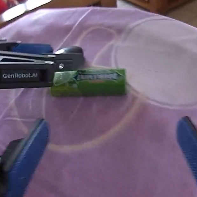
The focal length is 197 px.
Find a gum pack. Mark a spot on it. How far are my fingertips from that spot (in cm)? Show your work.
Where the fingertips would meet: pixel (111, 126), depth: about 12.9 cm
Gum pack: pixel (89, 82), depth: about 20.7 cm
Forward = object depth - fingertip depth = 20.7 - 12.9 = 7.8 cm
Right of the fingertips: about -2.3 cm
Down from the fingertips: about -2.6 cm
Straight-line distance = sqrt(forward^2 + right^2 + down^2) = sqrt(7.8^2 + (-2.3)^2 + (-2.6)^2) = 8.5 cm
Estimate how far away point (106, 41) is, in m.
0.278
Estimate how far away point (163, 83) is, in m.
0.216
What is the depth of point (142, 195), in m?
0.137
